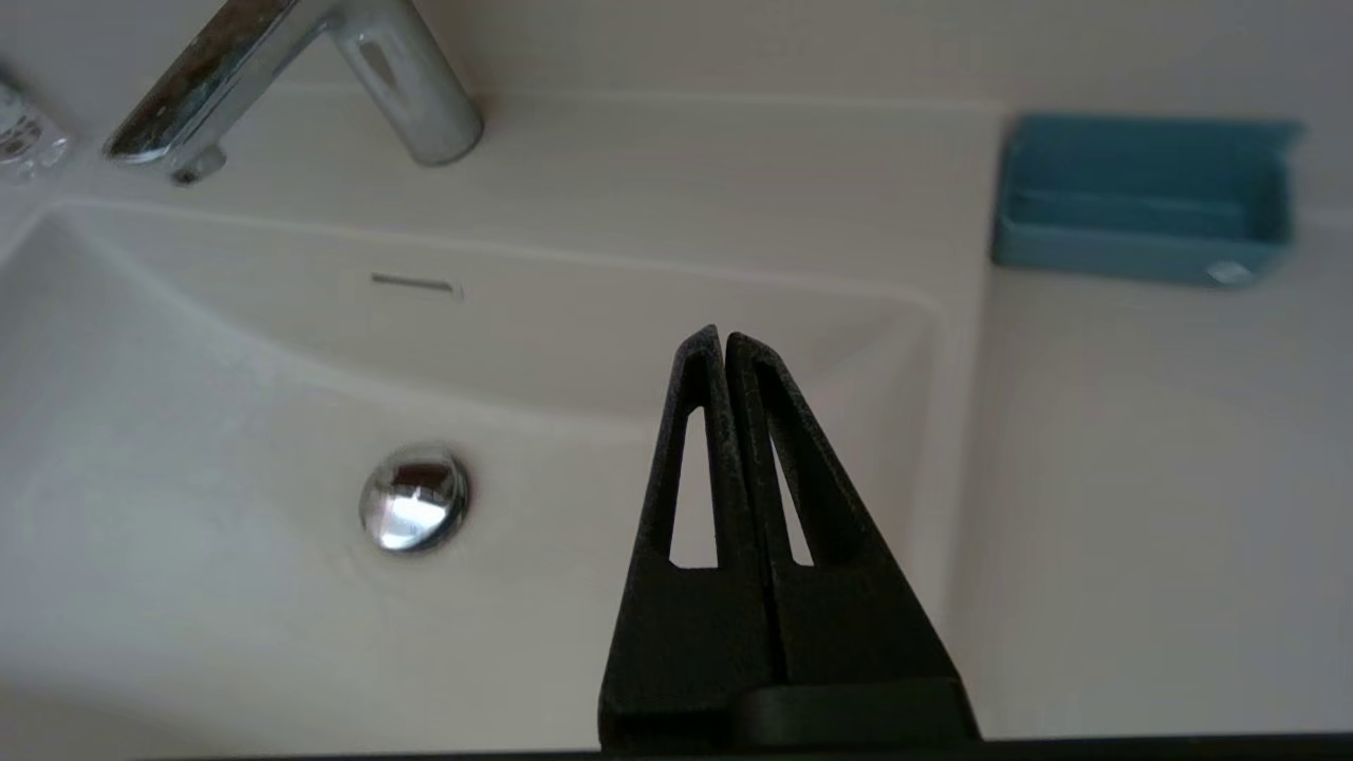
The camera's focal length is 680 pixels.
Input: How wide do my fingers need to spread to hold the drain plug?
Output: To fit around the drain plug, the fingers should spread 70 mm.
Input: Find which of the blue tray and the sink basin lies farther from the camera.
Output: Of the blue tray and the sink basin, the camera is farther from the sink basin.
